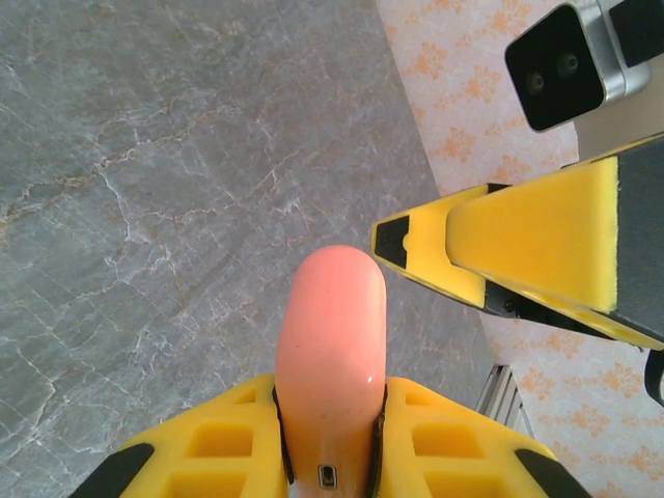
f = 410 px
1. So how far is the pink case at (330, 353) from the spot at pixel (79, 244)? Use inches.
Roughly 7.4 inches.
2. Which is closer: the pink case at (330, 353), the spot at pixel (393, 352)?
The pink case at (330, 353) sits closer.
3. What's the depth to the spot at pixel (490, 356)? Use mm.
That's 646 millimeters.
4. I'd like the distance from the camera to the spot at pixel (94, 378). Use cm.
That's 19.8 centimeters.
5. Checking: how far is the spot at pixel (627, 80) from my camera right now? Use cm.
14.6 centimeters or so.
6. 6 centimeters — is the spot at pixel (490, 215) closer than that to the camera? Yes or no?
No
